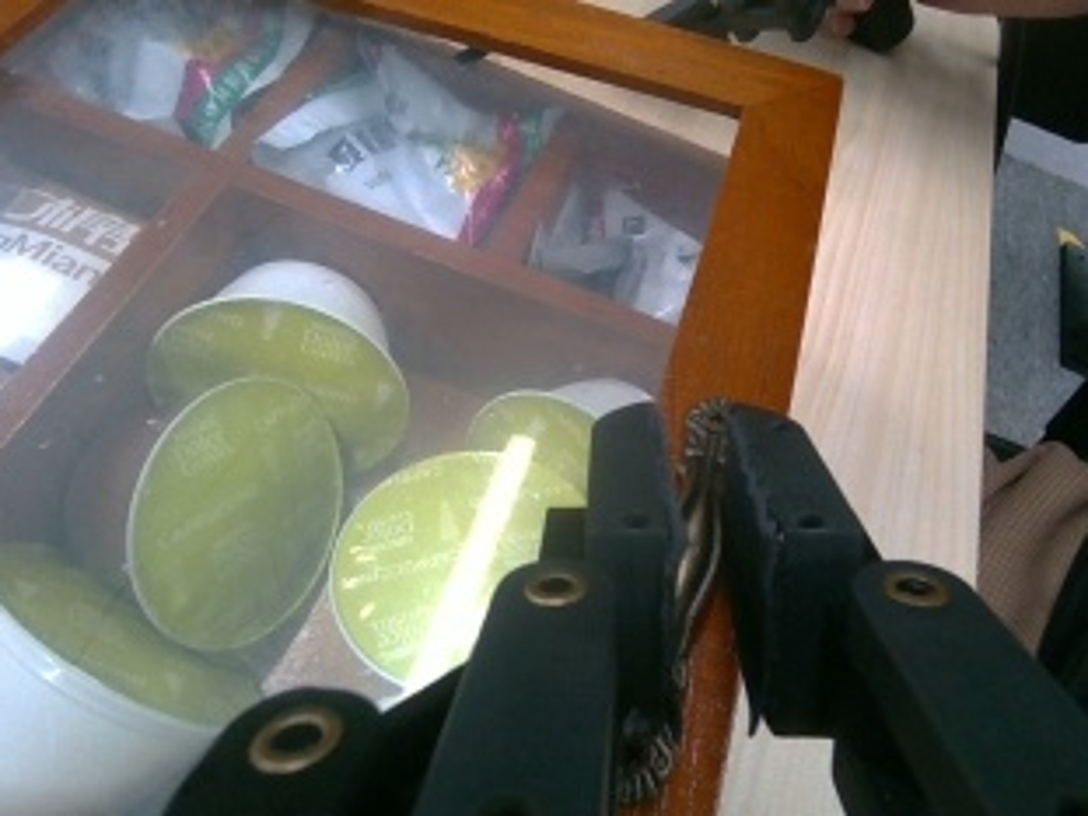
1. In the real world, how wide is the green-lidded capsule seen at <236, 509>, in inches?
1.2 in
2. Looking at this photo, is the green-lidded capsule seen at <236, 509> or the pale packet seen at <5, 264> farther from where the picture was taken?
the pale packet
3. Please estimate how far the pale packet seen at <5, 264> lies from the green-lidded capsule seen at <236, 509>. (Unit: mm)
78 mm
